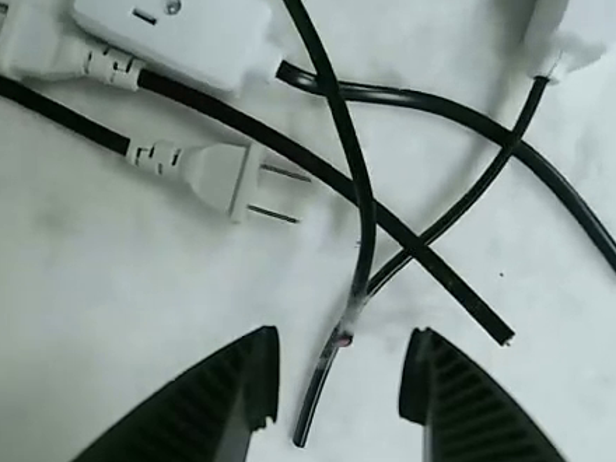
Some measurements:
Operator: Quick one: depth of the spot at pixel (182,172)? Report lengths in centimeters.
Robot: About 18.1 cm.
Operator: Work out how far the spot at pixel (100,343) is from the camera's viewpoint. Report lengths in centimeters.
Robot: About 19.0 cm.
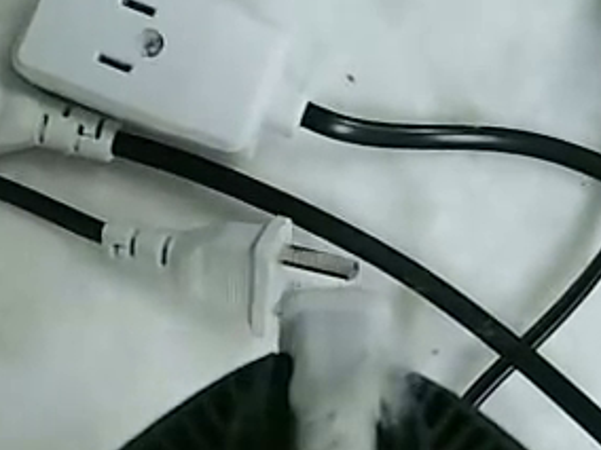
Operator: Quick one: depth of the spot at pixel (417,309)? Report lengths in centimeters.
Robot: About 20.0 cm.
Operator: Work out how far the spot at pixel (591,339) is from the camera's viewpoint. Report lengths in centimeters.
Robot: About 19.7 cm.
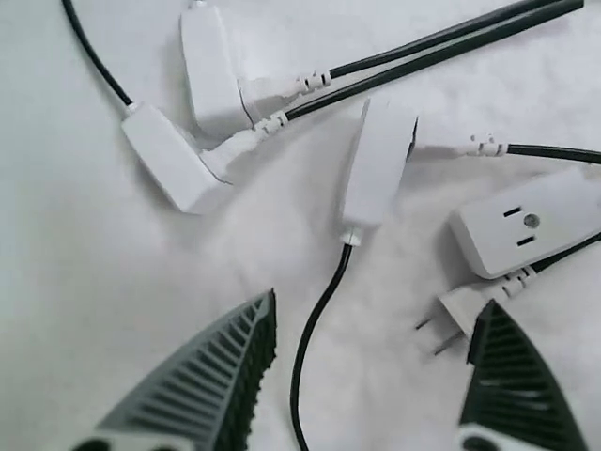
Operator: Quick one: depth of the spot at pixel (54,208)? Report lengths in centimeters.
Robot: About 21.8 cm.
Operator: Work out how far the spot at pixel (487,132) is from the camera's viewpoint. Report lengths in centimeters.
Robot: About 18.5 cm.
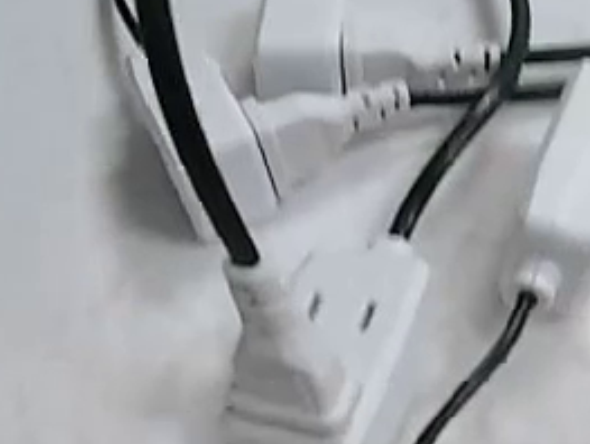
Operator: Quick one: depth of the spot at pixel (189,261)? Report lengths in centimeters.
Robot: About 24.4 cm.
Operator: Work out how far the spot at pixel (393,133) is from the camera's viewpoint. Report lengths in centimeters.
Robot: About 25.6 cm.
